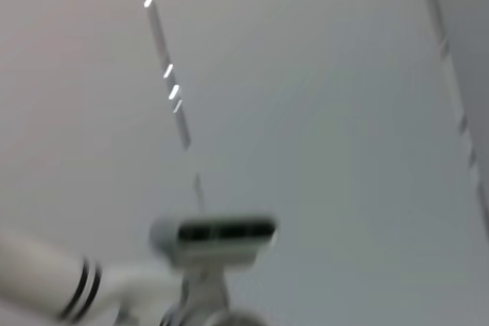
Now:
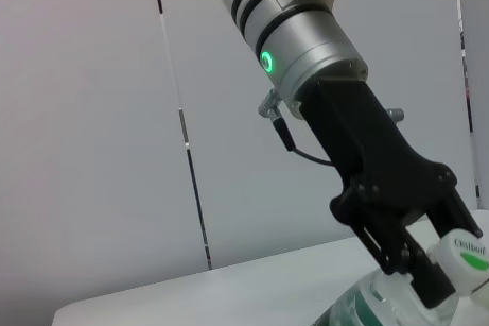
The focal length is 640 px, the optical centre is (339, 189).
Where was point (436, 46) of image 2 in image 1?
[452, 170]
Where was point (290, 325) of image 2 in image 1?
out of view
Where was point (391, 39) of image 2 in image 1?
[410, 169]
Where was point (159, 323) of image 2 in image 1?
out of view
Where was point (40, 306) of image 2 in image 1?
out of view
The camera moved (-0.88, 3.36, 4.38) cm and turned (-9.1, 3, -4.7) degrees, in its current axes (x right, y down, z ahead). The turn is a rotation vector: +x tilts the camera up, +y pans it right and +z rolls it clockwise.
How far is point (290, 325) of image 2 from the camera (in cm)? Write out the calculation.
In image 1: out of view, so can't triangulate
Estimated depth ≈ 61.8 cm
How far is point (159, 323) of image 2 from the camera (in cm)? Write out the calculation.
In image 1: out of view, so can't triangulate
Estimated depth ≈ 67.3 cm
